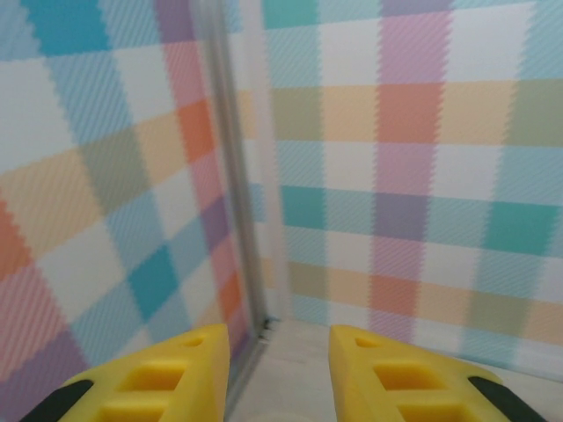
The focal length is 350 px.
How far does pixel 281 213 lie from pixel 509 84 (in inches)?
16.22

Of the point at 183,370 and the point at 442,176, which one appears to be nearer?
the point at 183,370

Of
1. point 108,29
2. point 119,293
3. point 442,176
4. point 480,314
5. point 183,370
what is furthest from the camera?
point 480,314

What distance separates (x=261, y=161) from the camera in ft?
2.112

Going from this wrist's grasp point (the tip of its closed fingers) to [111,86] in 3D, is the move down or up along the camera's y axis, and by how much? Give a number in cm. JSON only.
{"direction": "up", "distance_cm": 17.9}

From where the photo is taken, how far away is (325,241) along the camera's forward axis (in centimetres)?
67.2

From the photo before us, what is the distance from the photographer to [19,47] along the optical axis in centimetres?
30.3

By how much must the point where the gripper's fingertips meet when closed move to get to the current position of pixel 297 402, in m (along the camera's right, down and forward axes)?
(0.038, 0.310, 0.531)

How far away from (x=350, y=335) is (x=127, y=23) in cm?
45.5

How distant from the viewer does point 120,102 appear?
0.408 meters

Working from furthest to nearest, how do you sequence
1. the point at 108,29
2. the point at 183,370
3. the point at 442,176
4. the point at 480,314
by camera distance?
1. the point at 480,314
2. the point at 442,176
3. the point at 108,29
4. the point at 183,370

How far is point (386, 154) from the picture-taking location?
0.550 metres

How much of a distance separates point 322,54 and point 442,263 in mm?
401

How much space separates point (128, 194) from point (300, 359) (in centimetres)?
48.4

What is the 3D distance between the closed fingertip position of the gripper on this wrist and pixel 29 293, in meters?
0.341

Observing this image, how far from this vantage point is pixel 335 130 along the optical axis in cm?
56.4

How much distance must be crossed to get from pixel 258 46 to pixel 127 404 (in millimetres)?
573

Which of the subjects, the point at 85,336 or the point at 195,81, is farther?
the point at 195,81

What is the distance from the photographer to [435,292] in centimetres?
63.1

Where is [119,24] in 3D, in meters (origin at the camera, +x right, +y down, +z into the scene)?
(-0.182, -0.217, 0.395)

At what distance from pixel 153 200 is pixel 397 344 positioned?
44.7cm

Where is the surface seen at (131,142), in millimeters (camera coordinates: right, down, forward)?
(-181, -87, 429)

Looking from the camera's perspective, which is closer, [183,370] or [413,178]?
[183,370]

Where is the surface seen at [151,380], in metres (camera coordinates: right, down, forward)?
(-0.026, 0.035, 0.072)

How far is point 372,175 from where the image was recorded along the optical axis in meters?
0.575

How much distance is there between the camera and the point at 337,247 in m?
0.669

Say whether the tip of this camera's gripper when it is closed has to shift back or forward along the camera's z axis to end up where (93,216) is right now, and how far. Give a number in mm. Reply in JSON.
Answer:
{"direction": "forward", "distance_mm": 297}
